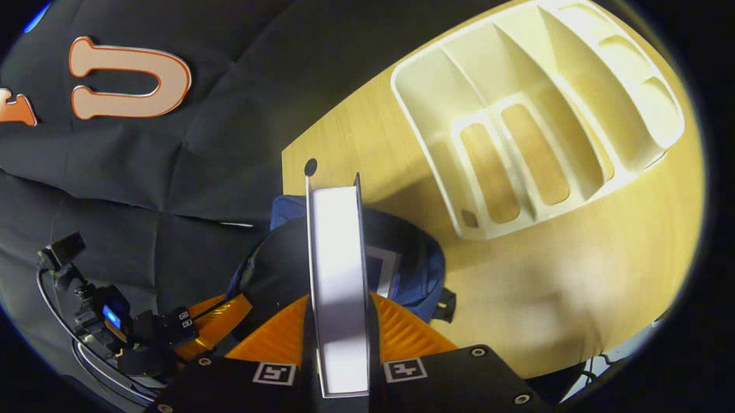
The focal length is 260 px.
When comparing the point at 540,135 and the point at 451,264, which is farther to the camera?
the point at 451,264

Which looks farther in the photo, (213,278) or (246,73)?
(213,278)

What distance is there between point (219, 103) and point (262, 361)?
55.4 cm

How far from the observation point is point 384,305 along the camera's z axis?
13.6 centimetres

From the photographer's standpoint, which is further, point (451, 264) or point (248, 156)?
point (248, 156)

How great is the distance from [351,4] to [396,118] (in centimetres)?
27.2

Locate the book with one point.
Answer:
(336,255)

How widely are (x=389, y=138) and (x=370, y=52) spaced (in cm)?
20.6

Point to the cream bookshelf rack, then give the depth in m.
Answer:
[531, 108], 0.289 m

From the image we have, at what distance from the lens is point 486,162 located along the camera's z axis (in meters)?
0.351

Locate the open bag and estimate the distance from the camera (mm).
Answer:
(411, 263), 377 mm

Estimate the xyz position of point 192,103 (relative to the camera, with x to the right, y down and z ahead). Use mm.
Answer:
(-368, -250, 392)

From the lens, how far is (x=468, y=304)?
1.154ft

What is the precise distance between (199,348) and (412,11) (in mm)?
658

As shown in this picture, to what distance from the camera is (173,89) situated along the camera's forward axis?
0.324m

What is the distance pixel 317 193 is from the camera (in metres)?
0.173

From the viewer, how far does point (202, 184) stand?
656mm

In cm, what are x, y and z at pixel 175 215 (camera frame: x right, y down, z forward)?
(-60.4, 4.2, 62.0)

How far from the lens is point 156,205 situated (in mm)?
568

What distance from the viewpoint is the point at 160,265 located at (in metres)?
0.608
